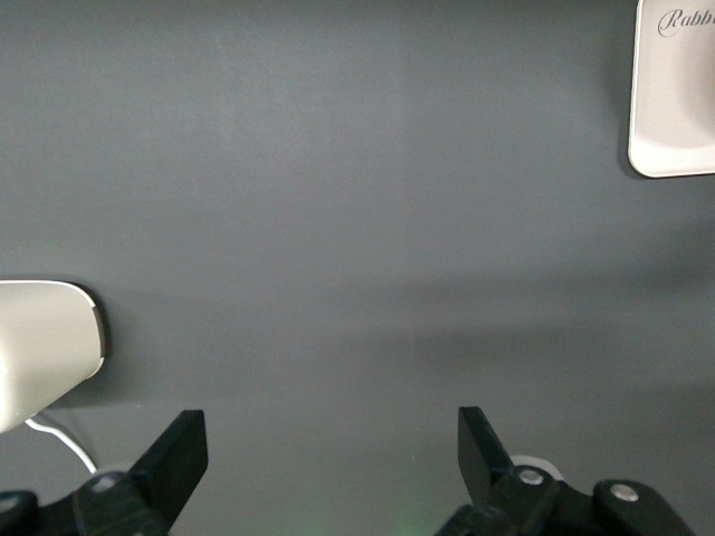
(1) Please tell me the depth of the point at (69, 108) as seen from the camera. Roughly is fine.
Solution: 51 cm
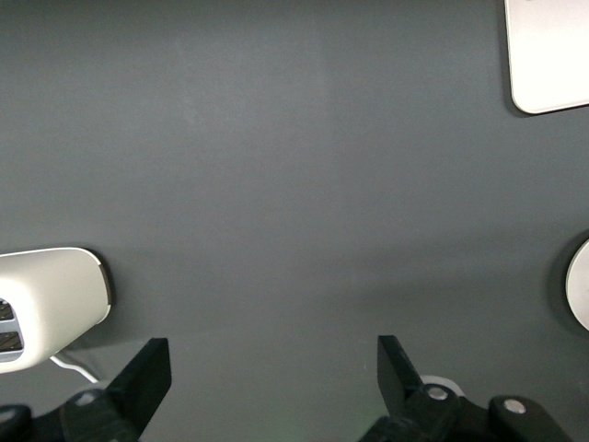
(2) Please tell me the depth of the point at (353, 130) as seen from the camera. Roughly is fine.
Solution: 54 cm
